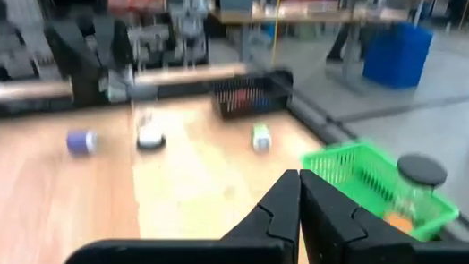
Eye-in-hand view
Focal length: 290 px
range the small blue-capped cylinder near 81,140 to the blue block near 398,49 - 302 centimeters.
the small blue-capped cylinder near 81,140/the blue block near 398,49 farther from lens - The blue block.
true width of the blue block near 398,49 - 59 centimeters.
